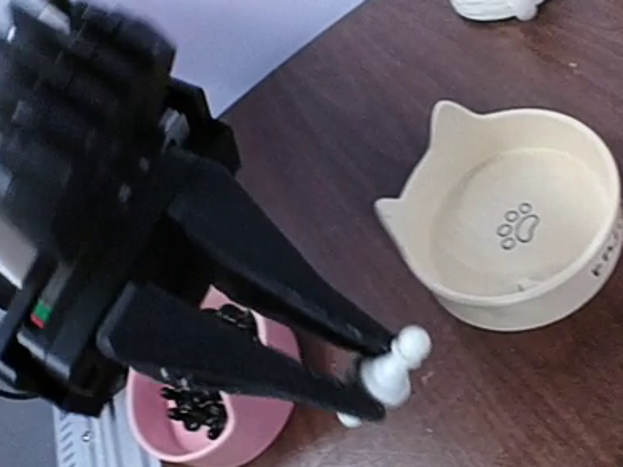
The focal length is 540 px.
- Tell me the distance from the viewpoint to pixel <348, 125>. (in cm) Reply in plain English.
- Measured from the camera, pixel <348, 125> is 44.8 centimetres away.
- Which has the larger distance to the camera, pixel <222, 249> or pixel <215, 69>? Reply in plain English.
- As for pixel <222, 249> and pixel <215, 69>, the farther away is pixel <215, 69>.
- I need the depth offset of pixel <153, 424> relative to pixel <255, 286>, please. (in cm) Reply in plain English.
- Taking pixel <255, 286> as the reference, pixel <153, 424> is farther away by 21.4 centimetres.
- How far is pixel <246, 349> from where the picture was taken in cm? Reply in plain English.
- Pixel <246, 349> sits 13.3 centimetres from the camera.
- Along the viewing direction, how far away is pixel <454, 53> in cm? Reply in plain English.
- In this image, the depth of pixel <454, 53> is roughly 42.3 centimetres.
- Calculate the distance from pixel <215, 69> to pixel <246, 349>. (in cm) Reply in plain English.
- Between pixel <215, 69> and pixel <246, 349>, the distance is 52.4 centimetres.
